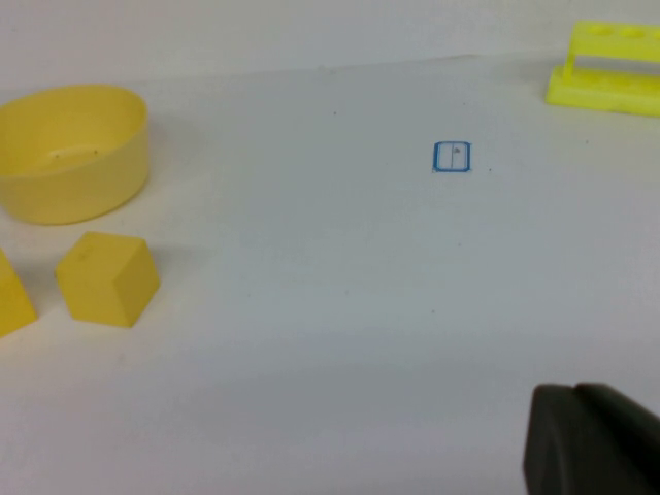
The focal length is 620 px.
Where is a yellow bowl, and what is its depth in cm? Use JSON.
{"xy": [74, 141], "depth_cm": 50.0}
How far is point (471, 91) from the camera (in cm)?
54.7
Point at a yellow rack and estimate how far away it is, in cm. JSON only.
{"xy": [575, 87], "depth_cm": 51.0}
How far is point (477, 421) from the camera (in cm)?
30.1
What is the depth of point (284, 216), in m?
0.432
